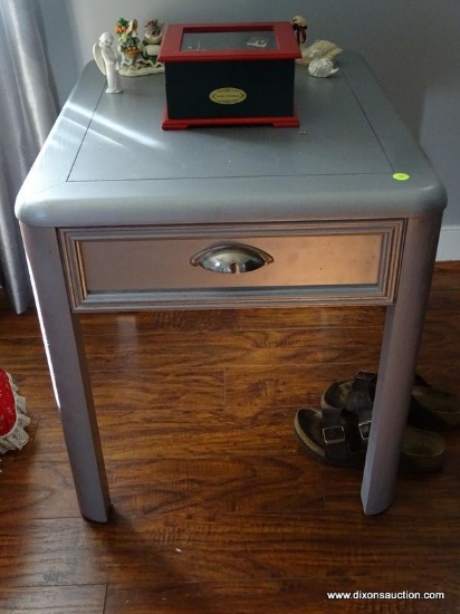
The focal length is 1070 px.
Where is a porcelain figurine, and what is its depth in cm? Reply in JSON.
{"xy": [107, 61], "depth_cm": 175.2}
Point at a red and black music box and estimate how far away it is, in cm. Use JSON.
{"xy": [229, 74], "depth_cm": 161.8}
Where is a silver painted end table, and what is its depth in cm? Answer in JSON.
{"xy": [230, 233], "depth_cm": 148.4}
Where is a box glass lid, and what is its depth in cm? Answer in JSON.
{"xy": [229, 40], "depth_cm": 168.3}
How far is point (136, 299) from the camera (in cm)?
154.7
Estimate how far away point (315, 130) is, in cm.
163.6
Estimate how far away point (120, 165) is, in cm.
154.2
